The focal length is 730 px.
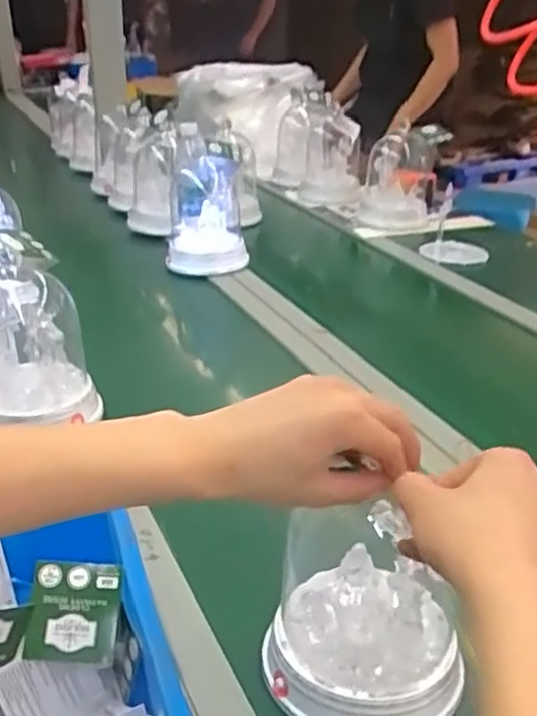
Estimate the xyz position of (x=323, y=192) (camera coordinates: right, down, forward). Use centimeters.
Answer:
(13.2, -39.7, 187.2)

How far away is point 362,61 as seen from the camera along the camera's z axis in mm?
2674

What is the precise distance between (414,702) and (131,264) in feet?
4.504

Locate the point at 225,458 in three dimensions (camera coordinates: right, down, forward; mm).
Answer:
(-25, 57, 408)

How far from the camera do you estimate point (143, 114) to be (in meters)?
1.718

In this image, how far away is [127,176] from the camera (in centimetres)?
181.8

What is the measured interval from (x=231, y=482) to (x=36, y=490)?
0.355 ft

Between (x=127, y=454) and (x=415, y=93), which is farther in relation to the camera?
(x=415, y=93)

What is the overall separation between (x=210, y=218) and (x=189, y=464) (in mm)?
1011

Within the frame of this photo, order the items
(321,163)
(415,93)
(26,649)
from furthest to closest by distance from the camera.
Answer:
(415,93) > (321,163) > (26,649)

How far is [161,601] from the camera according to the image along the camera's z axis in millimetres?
640

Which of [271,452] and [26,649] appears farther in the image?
[26,649]

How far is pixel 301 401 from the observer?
1.398 ft

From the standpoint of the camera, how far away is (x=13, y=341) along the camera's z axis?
86.8cm

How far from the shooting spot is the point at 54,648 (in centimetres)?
48.1

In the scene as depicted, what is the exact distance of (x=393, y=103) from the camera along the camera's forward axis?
103.32 inches

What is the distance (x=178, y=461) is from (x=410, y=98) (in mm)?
2266

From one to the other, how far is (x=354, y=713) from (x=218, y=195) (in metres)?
1.075

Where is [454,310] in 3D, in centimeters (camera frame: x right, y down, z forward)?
(45.1, -10.8, 183.9)

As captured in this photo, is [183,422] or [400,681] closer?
[183,422]

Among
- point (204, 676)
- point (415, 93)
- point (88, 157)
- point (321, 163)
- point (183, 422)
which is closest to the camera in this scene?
point (183, 422)

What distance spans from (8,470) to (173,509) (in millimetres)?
417

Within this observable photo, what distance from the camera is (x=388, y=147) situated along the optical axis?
162.4 centimetres
